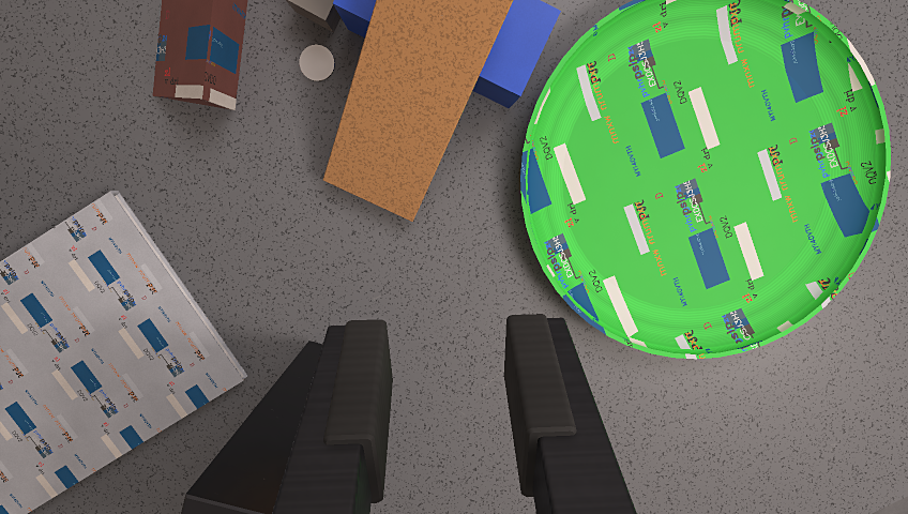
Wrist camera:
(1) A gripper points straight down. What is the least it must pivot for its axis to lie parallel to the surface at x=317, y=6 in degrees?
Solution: 89 degrees
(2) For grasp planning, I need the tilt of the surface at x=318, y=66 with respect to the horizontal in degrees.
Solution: 0 degrees
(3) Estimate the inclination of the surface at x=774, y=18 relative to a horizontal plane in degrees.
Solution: 29 degrees
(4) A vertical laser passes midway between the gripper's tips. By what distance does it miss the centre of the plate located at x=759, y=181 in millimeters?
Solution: 169 millimeters
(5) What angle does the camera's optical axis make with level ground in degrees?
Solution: 82 degrees
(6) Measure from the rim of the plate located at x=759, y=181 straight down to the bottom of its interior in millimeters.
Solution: 16 millimeters
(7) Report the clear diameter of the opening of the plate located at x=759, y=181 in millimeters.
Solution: 226 millimeters
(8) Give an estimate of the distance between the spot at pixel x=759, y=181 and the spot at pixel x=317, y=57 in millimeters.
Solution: 294 millimeters
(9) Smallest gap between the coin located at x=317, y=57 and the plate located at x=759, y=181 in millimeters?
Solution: 127 millimeters
